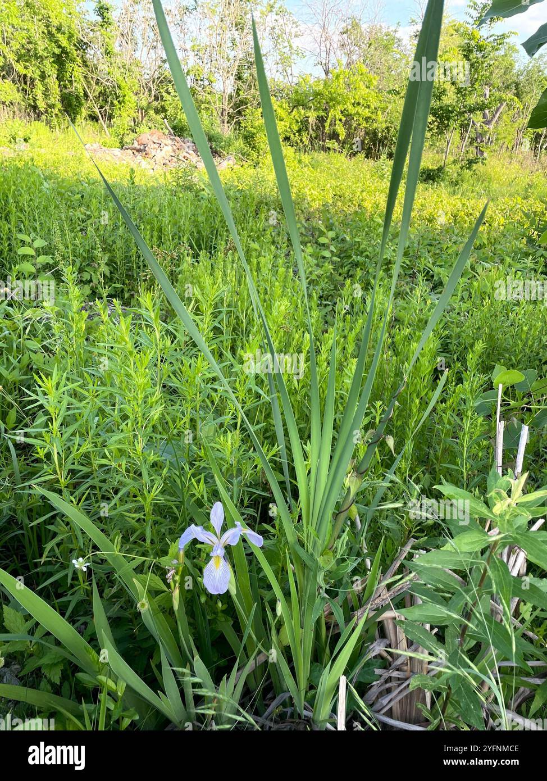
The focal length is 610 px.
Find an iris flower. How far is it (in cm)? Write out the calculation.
Position in the image: (218, 548)
Edges: (214, 593), (220, 502)
Size in pixels = sqrt((220 - 214)^2 + (593 - 502)^2) = 91 px
Physical size ≈ 9.2 cm
Depth = focal length * physical size / size in pixels = 610 * 9.2 / 91 = 61.7 cm
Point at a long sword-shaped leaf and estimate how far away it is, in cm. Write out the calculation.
Position in the image: (208, 356)
Edges: (74, 128), (296, 540)
Size in pixels = sqrt((296 - 74)^2 + (540 - 128)^2) = 468 px
Physical size ≈ 41.3 cm
Depth = focal length * physical size / size in pixels = 610 * 41.3 / 468 = 53.8 cm
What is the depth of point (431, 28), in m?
0.449
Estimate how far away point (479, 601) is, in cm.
58.3
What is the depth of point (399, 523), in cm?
92.0
